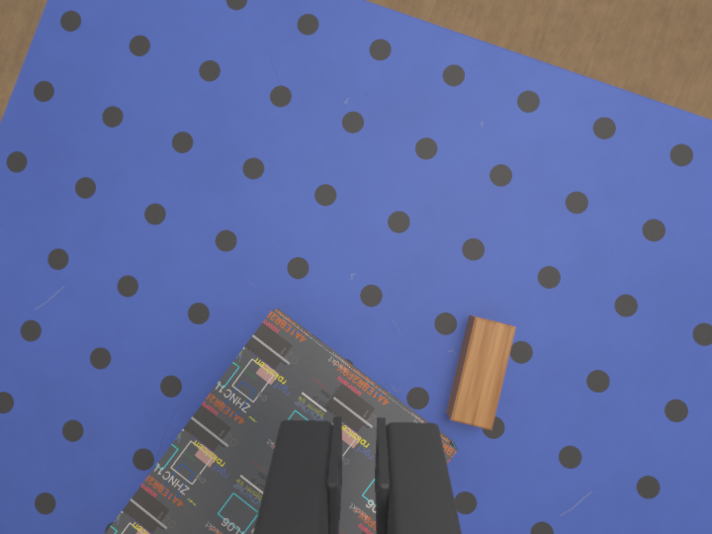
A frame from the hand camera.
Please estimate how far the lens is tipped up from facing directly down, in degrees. Approx. 3°.
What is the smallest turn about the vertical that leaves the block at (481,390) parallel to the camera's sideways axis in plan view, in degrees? Approx. 76°.
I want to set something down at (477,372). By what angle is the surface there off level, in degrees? Approx. 0°.
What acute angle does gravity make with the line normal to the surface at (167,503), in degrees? Approx. 0°.
